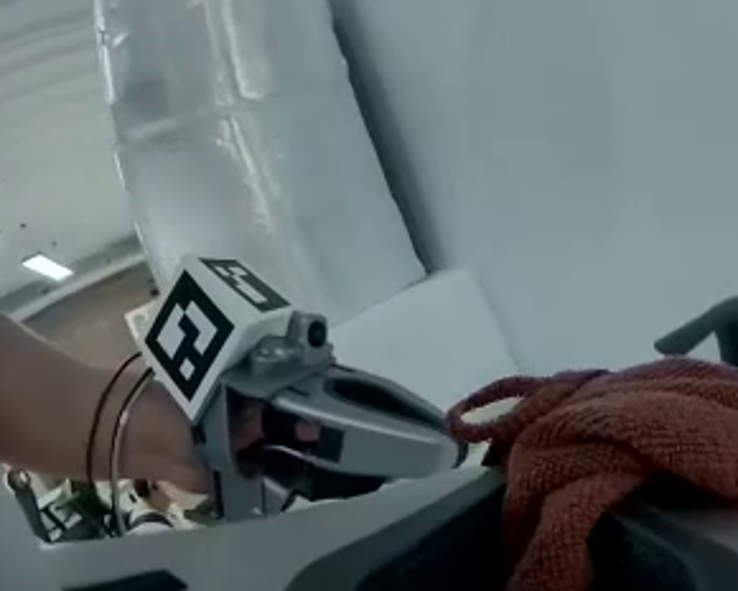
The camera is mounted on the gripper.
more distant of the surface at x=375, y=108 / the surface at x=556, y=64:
The surface at x=375, y=108
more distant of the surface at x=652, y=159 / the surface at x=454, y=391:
The surface at x=454, y=391
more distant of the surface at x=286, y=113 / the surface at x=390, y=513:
The surface at x=286, y=113
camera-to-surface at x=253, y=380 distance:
0.218 m
